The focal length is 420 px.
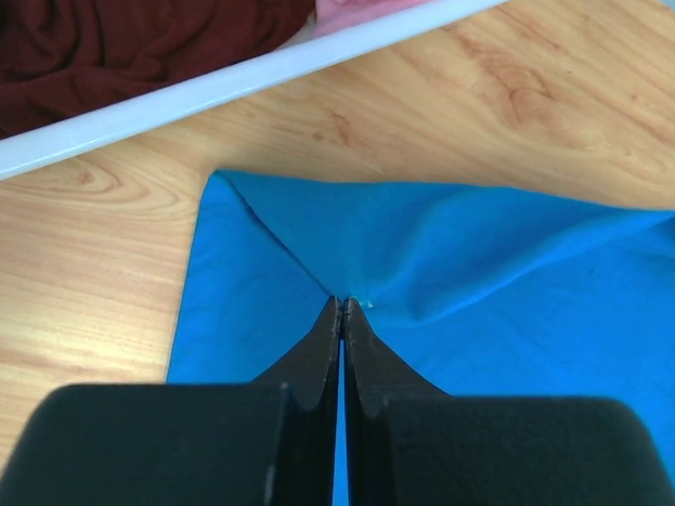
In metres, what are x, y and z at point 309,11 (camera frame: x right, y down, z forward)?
(-0.019, -0.162, 0.282)

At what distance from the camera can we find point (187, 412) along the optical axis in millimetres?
33

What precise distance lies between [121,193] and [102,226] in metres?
0.03

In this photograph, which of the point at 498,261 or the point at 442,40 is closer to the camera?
the point at 498,261

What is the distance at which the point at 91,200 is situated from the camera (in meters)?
0.27

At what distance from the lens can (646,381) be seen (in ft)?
1.31

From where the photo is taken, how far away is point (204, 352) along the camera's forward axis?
0.29m

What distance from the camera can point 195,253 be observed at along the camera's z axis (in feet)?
0.94

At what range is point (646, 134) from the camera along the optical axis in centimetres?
40.9

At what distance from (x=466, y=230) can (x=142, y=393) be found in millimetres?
260

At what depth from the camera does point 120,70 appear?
0.22 m

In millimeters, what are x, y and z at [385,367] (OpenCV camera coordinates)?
(10, 24, 89)

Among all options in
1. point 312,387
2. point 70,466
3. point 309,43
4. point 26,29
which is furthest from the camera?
point 26,29

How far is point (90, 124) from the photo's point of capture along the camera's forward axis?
174mm

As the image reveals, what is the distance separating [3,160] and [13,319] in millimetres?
141

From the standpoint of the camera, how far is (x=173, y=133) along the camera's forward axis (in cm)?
28.2

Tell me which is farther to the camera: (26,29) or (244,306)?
(244,306)

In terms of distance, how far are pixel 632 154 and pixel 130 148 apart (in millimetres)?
443

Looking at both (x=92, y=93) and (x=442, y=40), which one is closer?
(x=92, y=93)

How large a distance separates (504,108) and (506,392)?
24.3cm

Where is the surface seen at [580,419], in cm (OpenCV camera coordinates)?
(1.9, 1.3, 3.2)

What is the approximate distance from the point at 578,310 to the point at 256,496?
1.346 ft

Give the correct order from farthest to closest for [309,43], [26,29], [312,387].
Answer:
1. [26,29]
2. [309,43]
3. [312,387]
